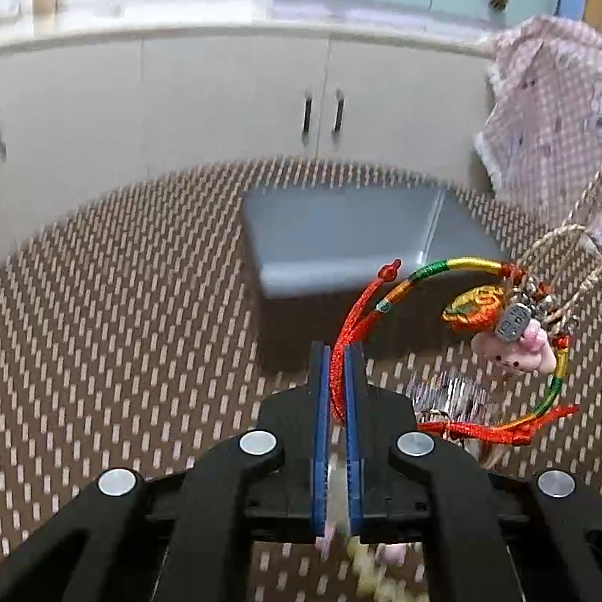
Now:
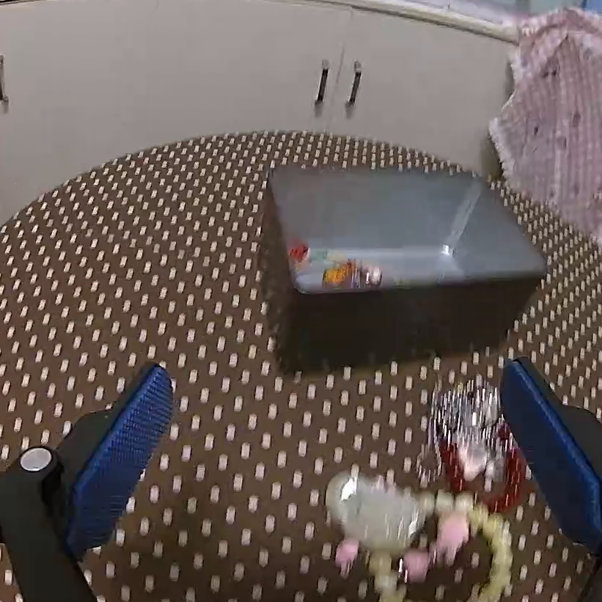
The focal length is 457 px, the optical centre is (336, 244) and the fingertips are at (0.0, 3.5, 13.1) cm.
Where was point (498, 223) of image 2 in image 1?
[462, 226]
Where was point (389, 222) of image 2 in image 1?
[359, 233]
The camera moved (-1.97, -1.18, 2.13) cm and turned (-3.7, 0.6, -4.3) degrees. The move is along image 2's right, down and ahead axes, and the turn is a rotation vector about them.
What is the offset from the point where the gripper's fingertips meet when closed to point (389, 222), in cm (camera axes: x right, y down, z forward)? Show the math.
Match in image 1: (359, 233)
Lens distortion: small
Without the rotation = (359, 233) rotated by (3.7, -0.6, 4.3) degrees = (356, 205)
Disparity in x = 356 - 389 = -33 px
Pixels from centre = 356 - 336 = 20 px
Depth = (focal length × move right - pixels from centre × move ahead) / disparity = (457 × (-1.97) - 20 × 2.13) / (-33) = (-900.29 - 42.6) / (-33) = -942.89 / (-33) = 28.6 cm
Right of the camera = (x - centre x) × depth / focal length = (389 - 336) × 28.6 / 457 = 3.3 cm
Down from the camera = (y - centre y) × depth / focal length = (222 - 244) × 28.6 / 457 = -1.4 cm
From the fingertips = (right, down, depth) - fingertips = (3.3, -1.4, 28.6) - (0.0, 3.5, 13.1) = (3.3, -4.9, 15.5) cm
Would the fingertips close on that exact spot? no
